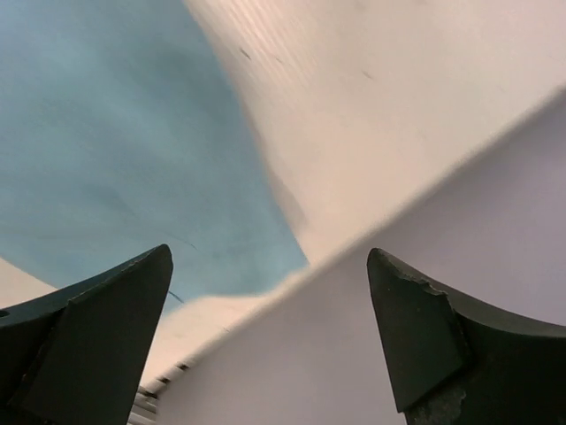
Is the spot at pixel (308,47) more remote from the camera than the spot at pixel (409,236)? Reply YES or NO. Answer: NO
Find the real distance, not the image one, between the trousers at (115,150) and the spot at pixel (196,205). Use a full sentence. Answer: The direct distance between the trousers at (115,150) and the spot at pixel (196,205) works out to 2.8 inches.
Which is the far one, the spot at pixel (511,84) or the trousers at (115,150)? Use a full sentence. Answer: Seen from the camera, of the spot at pixel (511,84) and the trousers at (115,150) the further one is the spot at pixel (511,84).
